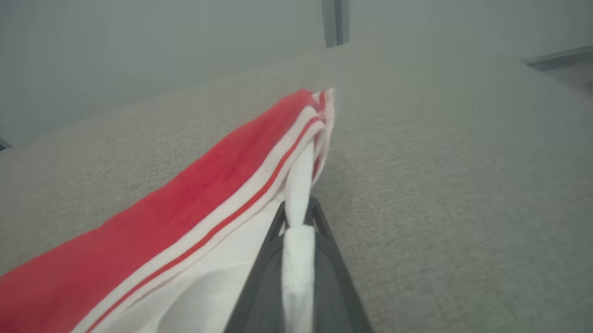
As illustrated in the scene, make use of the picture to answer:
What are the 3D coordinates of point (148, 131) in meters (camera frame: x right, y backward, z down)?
(-0.162, -0.248, -0.038)

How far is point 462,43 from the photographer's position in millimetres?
269

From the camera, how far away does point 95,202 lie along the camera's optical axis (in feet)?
0.60

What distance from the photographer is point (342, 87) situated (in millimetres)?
240

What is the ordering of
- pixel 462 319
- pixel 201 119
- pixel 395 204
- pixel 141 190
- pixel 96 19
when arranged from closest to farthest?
pixel 462 319 → pixel 395 204 → pixel 141 190 → pixel 201 119 → pixel 96 19

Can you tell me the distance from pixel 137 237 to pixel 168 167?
0.224 feet

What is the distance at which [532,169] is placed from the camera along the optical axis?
144 millimetres

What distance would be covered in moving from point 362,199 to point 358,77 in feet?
0.51

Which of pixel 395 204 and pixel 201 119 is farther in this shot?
pixel 201 119

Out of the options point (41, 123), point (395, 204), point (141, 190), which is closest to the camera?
point (395, 204)

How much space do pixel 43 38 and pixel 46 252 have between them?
588 mm

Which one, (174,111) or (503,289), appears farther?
(174,111)

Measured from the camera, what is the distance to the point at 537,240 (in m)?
0.12

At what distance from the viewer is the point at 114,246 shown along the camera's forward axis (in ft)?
0.47

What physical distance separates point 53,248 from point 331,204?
7.93 inches

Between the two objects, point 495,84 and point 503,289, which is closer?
point 503,289

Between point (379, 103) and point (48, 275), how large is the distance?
0.904ft

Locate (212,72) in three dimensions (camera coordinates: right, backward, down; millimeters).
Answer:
(-218, -599, -247)

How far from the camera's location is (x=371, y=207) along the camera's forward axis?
14.4 cm

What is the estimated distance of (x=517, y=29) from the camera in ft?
2.12

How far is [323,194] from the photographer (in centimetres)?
15.4

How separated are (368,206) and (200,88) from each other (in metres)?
0.27

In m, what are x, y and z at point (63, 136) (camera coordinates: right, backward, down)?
(-0.304, -0.288, -0.039)
